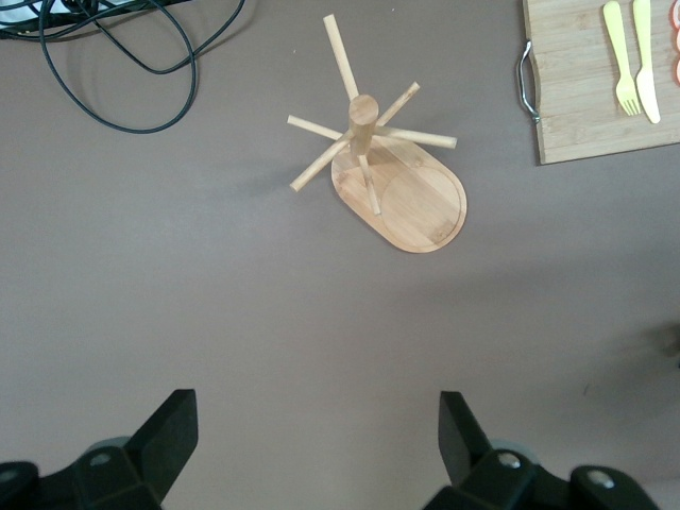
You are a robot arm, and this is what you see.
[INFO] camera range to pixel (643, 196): 616 mm
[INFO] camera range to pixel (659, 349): 638 mm
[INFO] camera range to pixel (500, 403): 652 mm
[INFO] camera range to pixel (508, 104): 607 mm
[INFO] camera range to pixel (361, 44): 603 mm
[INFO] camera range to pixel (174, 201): 630 mm
